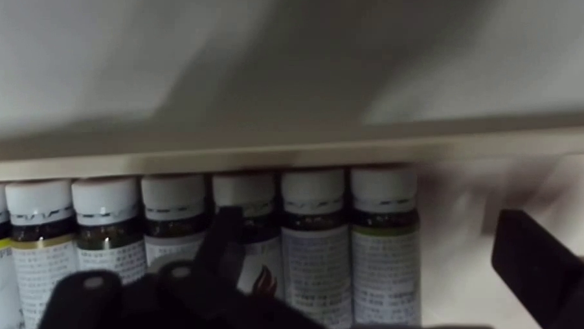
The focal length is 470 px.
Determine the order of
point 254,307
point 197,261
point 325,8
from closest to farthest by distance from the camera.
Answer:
1. point 254,307
2. point 197,261
3. point 325,8

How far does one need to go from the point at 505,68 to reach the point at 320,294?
0.101 metres

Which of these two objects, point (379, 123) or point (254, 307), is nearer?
point (254, 307)

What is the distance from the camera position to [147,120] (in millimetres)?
175

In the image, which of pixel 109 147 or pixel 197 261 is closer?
pixel 197 261

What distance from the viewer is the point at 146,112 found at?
17.5 cm

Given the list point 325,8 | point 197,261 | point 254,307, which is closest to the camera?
point 254,307

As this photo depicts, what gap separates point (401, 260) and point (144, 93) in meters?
0.109

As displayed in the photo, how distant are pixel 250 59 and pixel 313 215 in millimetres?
60

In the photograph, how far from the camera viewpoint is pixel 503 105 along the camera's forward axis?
0.557 feet

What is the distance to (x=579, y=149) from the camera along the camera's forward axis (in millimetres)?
153

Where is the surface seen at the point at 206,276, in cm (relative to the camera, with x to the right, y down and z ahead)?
(-2.0, 2.6, 11.1)

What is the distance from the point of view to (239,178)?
0.506 feet

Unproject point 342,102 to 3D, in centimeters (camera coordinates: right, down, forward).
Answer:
(1.8, -2.2, 17.2)

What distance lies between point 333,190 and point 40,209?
0.100 metres

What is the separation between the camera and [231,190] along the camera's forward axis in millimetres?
155

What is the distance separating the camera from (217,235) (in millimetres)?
132

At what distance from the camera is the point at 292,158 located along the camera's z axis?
0.505 feet

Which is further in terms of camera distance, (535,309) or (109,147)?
(109,147)

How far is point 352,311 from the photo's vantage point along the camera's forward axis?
168 millimetres

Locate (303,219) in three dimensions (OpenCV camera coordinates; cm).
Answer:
(0.4, 1.8, 15.8)

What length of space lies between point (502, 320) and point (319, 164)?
0.096 metres

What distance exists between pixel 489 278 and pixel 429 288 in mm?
22
